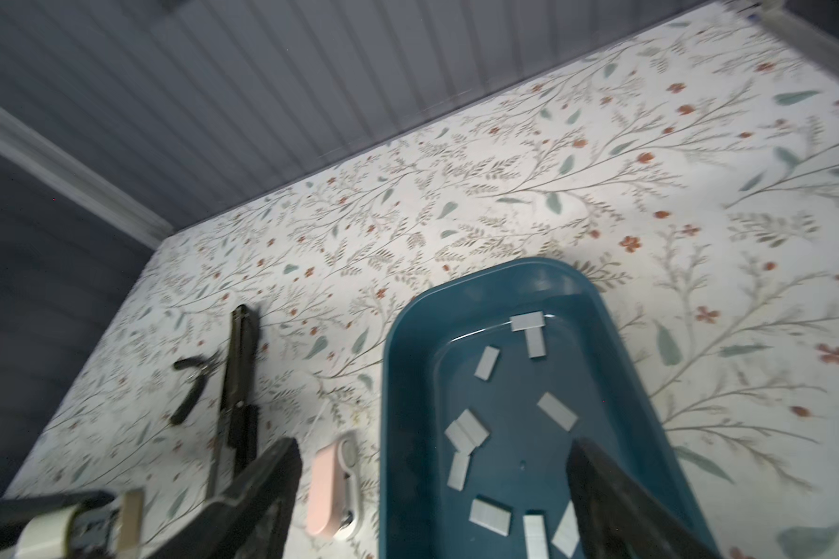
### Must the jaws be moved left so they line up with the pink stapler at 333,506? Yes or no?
yes

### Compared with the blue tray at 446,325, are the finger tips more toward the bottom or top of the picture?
bottom

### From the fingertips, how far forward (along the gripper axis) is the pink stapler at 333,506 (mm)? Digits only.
77

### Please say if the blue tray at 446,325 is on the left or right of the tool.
right

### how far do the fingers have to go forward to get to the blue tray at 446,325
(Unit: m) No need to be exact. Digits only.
0.18

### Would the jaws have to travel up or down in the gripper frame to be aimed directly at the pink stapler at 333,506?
down

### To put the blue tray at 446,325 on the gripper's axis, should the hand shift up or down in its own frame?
down

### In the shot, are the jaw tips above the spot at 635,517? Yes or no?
yes

